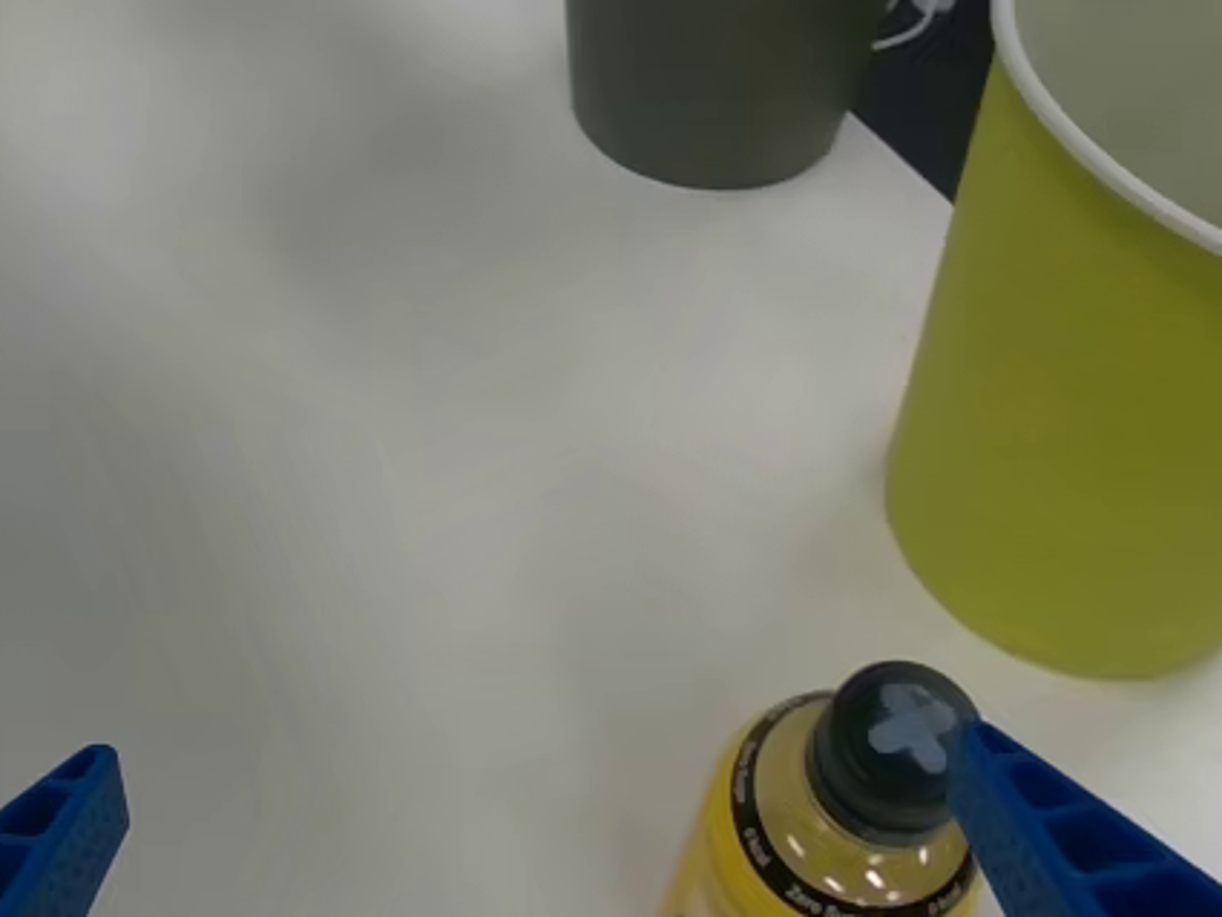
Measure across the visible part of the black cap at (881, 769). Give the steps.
Actual span ~ 3.4 cm
Endpoints: (862, 835), (912, 664)
Span in pixels = sqrt((912 - 862)**2 + (835 - 664)**2) = 178 px
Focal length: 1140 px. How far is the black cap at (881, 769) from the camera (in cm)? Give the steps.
Distance from the camera = focal length * actual span / span in pixels = 1140 * 3.4 / 178 = 21.8 cm
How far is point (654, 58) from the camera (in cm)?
55.1
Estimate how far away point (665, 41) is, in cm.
53.8
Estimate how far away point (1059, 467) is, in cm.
35.5
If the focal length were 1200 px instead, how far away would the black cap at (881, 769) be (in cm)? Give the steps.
Distance from the camera = focal length * actual span / span in pixels = 1200 * 3.4 / 178 = 22.9 cm
